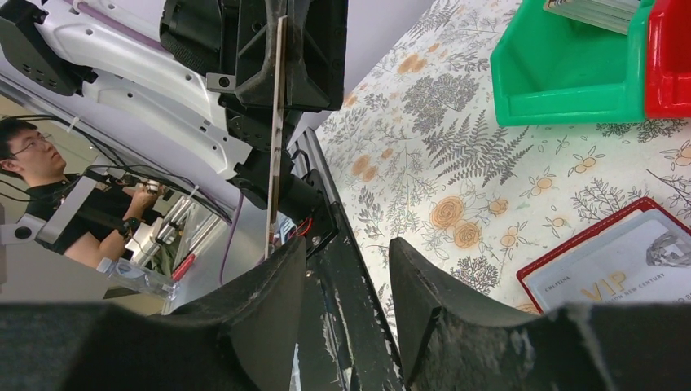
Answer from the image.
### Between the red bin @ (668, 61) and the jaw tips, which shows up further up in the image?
The red bin @ (668, 61) is further up in the image.

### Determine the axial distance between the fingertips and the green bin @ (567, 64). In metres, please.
Around 0.251 metres forward.

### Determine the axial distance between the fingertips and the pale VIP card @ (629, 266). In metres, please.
Around 0.027 metres forward.

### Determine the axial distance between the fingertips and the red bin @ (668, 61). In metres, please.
Around 0.133 metres forward.

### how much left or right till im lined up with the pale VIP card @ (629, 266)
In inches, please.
7.0 inches right, roughly.

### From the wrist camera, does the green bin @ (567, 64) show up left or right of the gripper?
Looks like right.

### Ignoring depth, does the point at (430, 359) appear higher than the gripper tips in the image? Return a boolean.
False.

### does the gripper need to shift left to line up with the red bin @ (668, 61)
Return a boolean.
false

